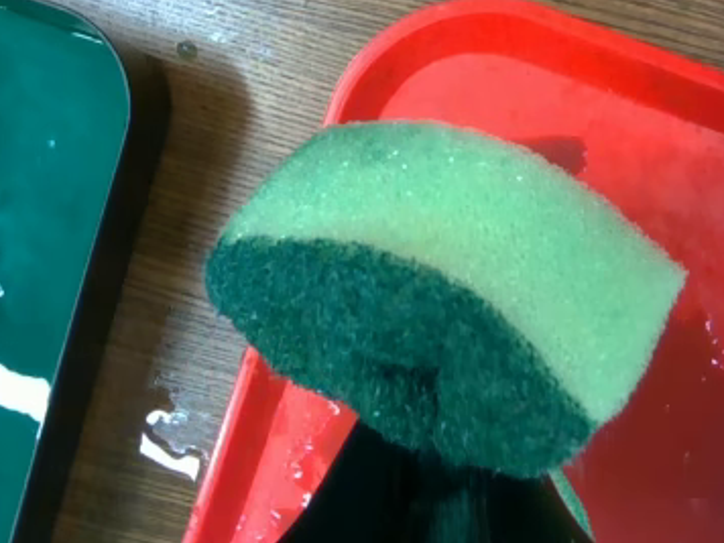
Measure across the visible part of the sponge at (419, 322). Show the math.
Actual span ≈ 3.6 cm
Endpoints: (360, 421), (525, 150)
Span in the image = sqrt((525 - 360)^2 + (421 - 150)^2) = 317 px
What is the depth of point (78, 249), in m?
0.214
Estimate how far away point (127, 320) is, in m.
0.220
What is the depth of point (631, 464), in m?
0.218
